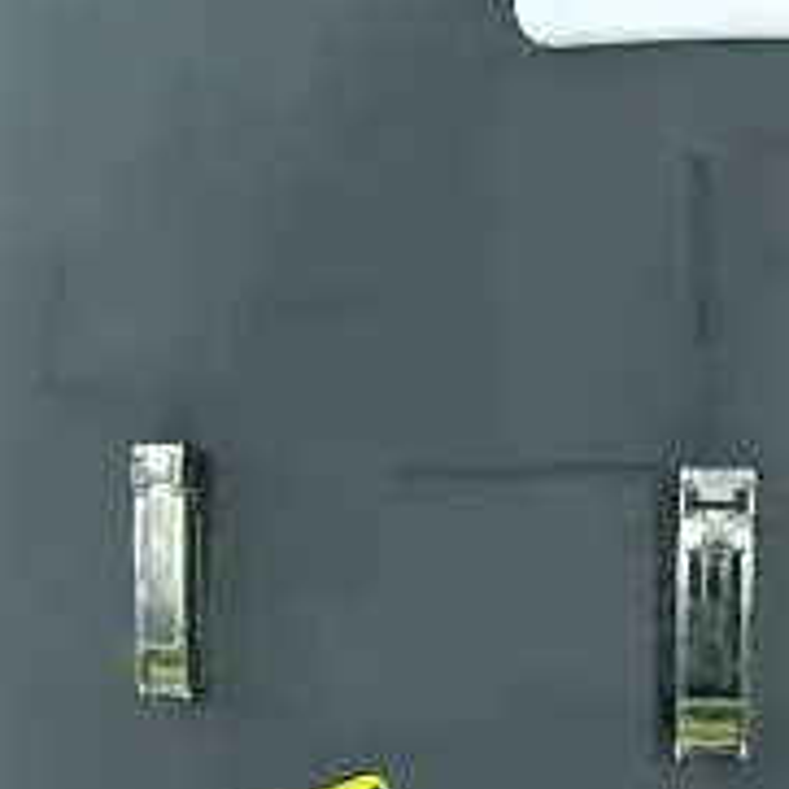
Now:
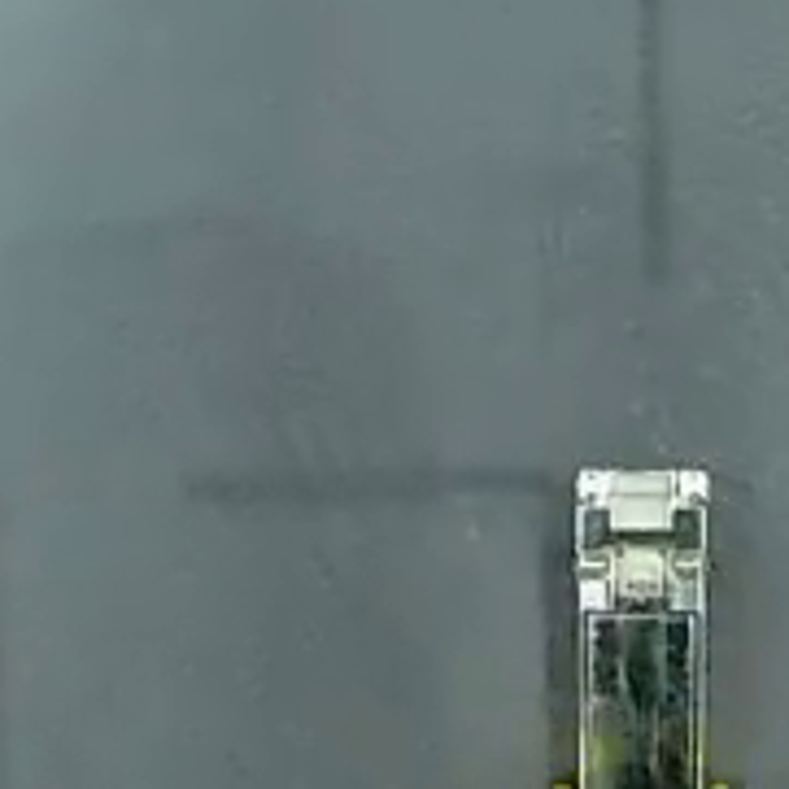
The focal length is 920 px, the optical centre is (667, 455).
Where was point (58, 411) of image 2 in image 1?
[301, 424]
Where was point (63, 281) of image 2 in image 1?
[301, 336]
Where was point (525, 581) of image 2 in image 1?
[626, 529]
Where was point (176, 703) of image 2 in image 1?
[389, 614]
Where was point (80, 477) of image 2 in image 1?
[320, 468]
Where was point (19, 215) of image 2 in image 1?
[259, 288]
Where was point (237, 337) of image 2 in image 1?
[438, 379]
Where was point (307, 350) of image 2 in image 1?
[487, 389]
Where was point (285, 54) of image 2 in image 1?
[459, 194]
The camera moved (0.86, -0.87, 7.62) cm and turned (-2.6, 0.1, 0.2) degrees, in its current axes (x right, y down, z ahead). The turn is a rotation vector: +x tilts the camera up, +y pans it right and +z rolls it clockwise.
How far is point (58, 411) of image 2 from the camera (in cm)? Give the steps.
Same point in image 1: (301, 424)
Lens distortion: too large to triangulate
Estimated depth ≈ 11.3 cm
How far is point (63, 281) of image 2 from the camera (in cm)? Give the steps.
Same point in image 1: (301, 336)
Lens distortion: too large to triangulate
Estimated depth ≈ 11.4 cm
